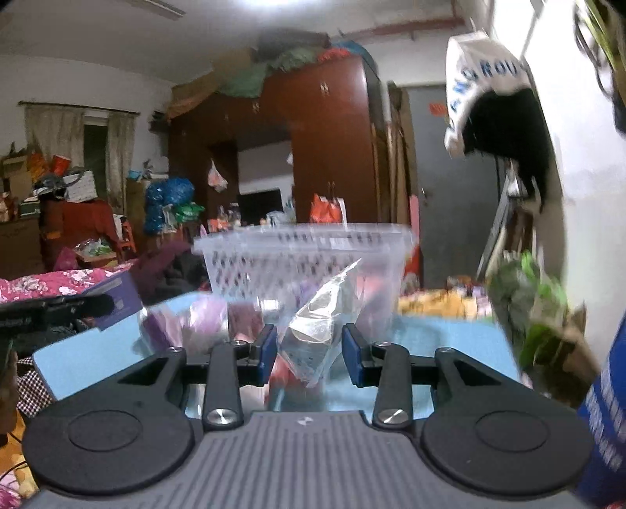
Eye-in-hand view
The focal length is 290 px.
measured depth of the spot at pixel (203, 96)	2.99 meters
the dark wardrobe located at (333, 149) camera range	2.44 meters
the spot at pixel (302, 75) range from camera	2.41 meters
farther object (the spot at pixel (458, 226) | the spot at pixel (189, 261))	the spot at pixel (458, 226)
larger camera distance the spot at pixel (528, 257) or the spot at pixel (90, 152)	the spot at pixel (90, 152)
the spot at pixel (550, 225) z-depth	0.92 meters
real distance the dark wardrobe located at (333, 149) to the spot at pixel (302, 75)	0.85 meters
